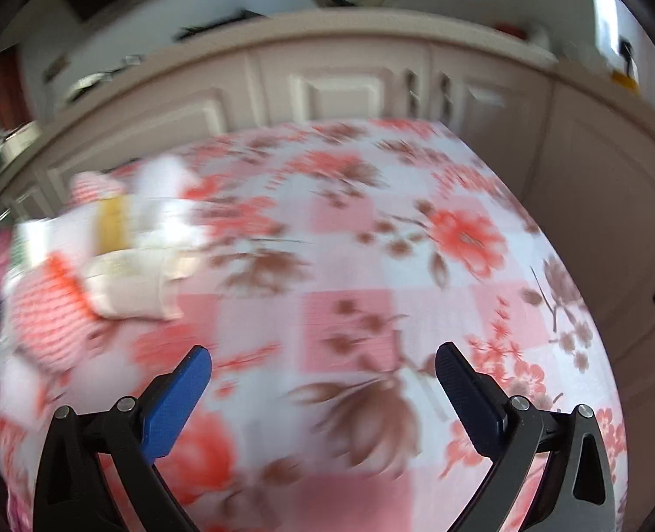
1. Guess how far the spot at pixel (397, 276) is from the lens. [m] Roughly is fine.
Around 0.18 m
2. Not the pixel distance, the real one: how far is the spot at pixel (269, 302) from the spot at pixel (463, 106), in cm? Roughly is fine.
Around 49 cm
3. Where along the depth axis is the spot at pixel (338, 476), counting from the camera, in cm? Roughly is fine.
Around 10 cm
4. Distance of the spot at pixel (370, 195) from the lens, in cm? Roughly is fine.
Around 25 cm
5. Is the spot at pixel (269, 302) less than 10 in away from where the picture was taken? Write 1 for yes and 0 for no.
1
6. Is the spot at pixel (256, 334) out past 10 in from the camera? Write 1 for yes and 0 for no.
0
